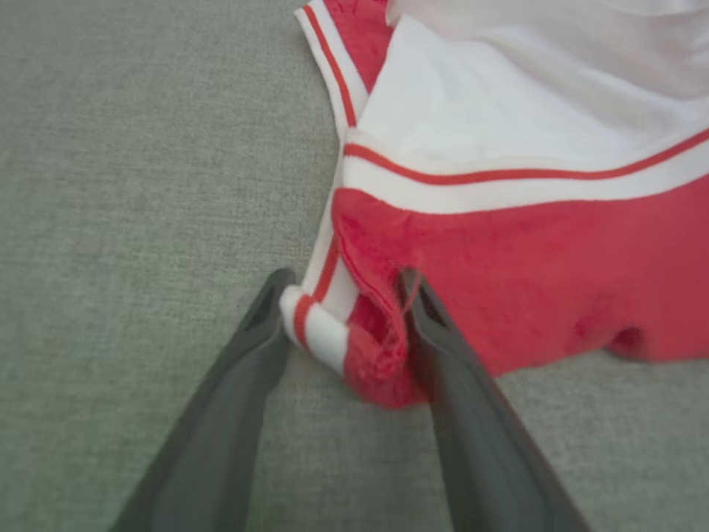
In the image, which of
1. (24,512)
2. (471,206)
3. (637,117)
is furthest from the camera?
(637,117)

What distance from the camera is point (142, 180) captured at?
0.373ft

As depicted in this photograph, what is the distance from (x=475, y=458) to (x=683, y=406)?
82 millimetres

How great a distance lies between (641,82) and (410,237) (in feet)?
0.434

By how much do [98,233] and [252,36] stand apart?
0.368 feet

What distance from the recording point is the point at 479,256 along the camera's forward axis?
0.368ft

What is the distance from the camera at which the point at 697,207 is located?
0.426ft

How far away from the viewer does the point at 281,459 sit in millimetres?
84

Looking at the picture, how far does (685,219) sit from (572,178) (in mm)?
43

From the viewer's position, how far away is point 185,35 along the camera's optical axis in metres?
0.155

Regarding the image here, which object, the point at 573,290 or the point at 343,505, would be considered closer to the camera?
the point at 343,505

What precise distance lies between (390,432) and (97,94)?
15.3cm

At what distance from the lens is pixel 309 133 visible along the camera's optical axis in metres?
0.130

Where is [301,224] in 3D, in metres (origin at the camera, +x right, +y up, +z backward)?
(-0.016, 0.013, -0.112)

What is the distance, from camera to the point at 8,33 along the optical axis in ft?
0.481

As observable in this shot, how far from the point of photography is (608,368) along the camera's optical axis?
0.340 feet

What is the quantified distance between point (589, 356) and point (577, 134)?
0.091 m

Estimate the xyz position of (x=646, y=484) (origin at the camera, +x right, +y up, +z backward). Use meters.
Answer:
(0.074, -0.056, -0.090)

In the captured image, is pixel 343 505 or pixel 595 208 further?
pixel 595 208

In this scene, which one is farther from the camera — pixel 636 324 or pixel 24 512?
pixel 636 324

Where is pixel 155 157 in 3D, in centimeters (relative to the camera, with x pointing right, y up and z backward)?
(-6.6, 3.6, -11.9)

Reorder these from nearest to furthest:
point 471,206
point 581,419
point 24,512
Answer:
1. point 24,512
2. point 581,419
3. point 471,206

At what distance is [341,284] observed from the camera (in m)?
0.103
